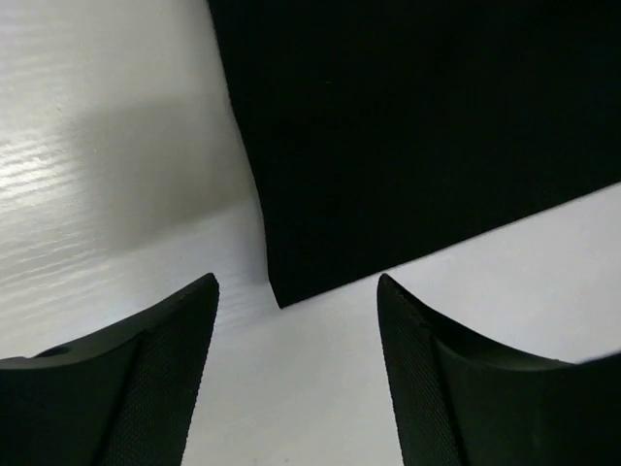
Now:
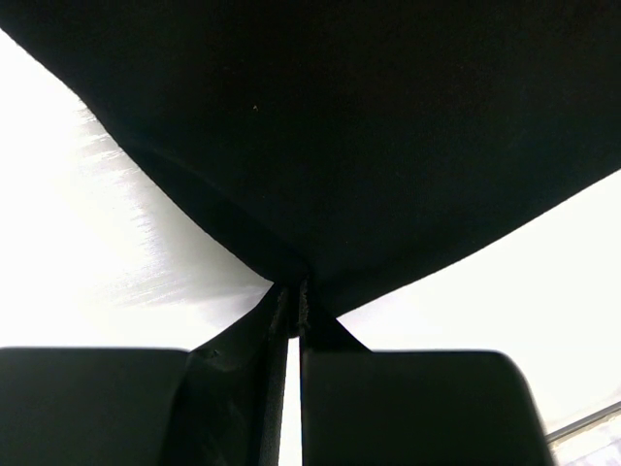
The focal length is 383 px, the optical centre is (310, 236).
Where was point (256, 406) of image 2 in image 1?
on the gripper
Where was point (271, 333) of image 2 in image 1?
on the gripper
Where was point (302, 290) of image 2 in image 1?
on the gripper
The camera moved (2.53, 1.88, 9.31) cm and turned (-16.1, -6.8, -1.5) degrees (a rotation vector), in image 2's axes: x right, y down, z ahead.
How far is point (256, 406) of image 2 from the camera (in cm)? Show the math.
Same point in image 1: it moves with the camera, so can't triangulate
Estimated depth ≈ 5.0 cm
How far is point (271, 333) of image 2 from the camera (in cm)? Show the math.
Same point in image 1: it moves with the camera, so can't triangulate
Estimated depth ≈ 8.8 cm
